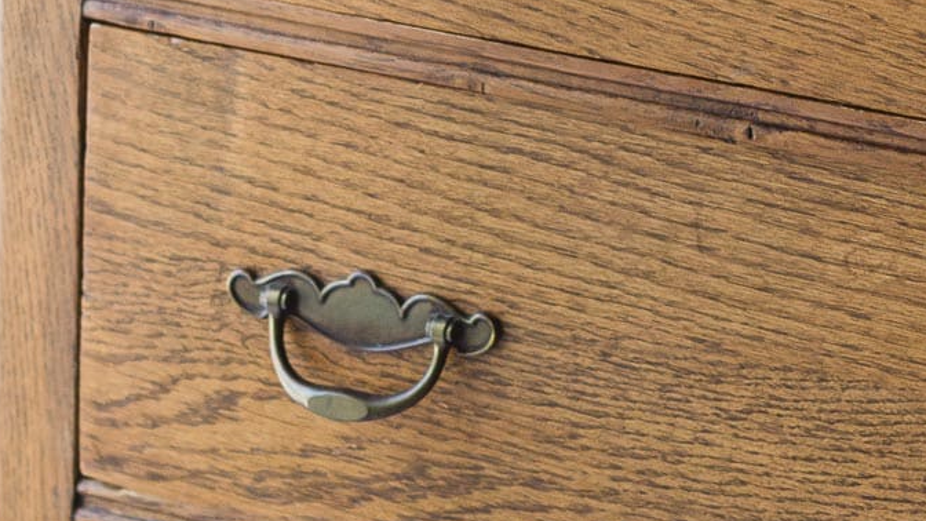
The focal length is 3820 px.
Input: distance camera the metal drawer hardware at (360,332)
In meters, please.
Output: 1.51
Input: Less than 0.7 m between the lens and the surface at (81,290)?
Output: Nope.
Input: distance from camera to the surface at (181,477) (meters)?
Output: 1.54
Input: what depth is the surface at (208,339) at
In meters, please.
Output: 1.53
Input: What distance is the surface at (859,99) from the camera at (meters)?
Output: 1.42
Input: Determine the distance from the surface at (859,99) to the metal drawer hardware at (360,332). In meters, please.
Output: 0.23
